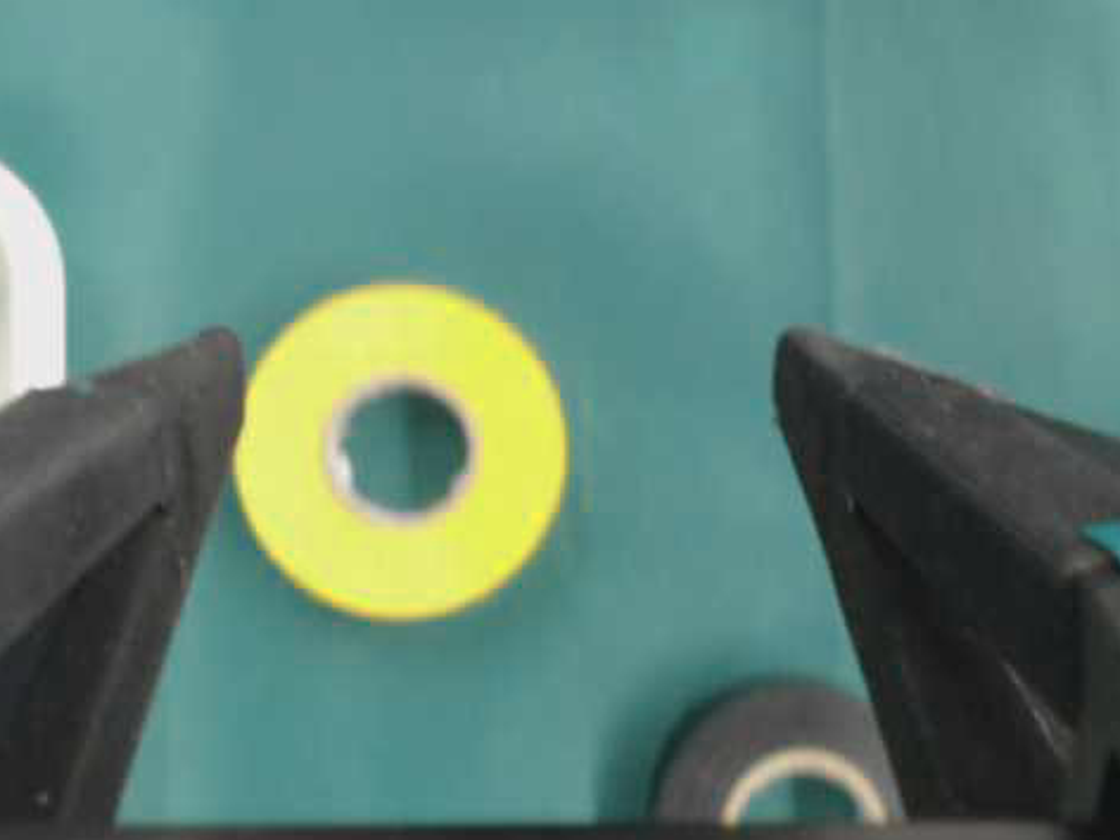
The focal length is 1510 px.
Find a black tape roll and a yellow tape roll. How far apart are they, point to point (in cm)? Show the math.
Black tape roll: at (772, 732), depth: about 33.5 cm
Yellow tape roll: at (371, 340), depth: about 34.4 cm
Gap across the image: about 12.5 cm
Depth gap = 34.4 - 33.5 = 0.9 cm
Distance = sqrt(gap across the image^2 + depth gap^2) = sqrt(12.5^2 + 0.9^2) = 12.5 cm
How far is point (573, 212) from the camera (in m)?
0.364
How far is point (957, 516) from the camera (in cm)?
11.4
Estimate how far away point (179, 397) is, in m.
0.141
